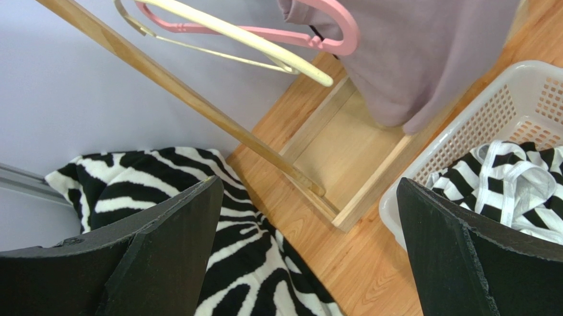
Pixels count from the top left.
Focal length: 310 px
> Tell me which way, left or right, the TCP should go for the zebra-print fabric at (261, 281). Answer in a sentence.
Relative to my fingers, the zebra-print fabric at (261, 281) is on my left.
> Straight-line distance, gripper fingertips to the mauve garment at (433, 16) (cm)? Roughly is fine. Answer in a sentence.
The mauve garment at (433, 16) is located 34 cm from the end effector's fingertips.
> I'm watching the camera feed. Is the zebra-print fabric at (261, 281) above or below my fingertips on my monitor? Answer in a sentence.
The zebra-print fabric at (261, 281) appears below the fingertips in the image.
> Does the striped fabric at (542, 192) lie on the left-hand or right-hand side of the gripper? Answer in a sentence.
The striped fabric at (542, 192) lies to the gripper's right.
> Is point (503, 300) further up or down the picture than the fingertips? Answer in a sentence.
In the picture, point (503, 300) appears further down.
